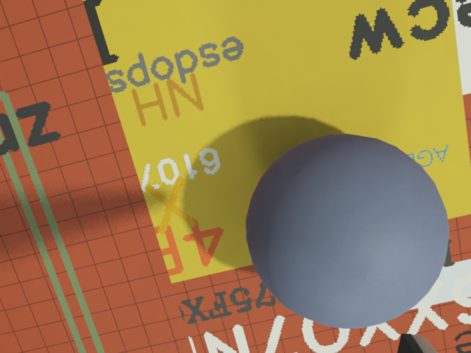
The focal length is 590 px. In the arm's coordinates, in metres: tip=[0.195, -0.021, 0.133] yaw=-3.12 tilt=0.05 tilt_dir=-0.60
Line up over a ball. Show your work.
Ball: pixel (347, 231)
Where the gripper would land: (172, 175)
Gap right in the image ≈ 0.052 m
Gap up in the image ≈ 0.007 m (measured in the arm's xy plane; from this camera angle, the point appears below the landing spot)
Image right, in the arm's axes = (cos(yaw), sin(yaw)) = (cos(-3.12), sin(-3.12)) = (-1.000, -0.022)
Image up, in the arm's axes = (-sin(yaw), cos(yaw)) = (0.022, -1.000)
Move = gap right * image right + gap up * image up = 0.052 * (-1.000, -0.022) + 0.007 * (0.022, -1.000) = (-0.052, -0.008) m
Target = tip + move = (0.195, -0.021) + (-0.052, -0.008) = (0.143, -0.029) m
Distance to move = sqrt((-0.052)^2 + (-0.008)^2) = 0.053 m
Already lined up (within 0.02 m)? 0.053 >= 0.02, so no
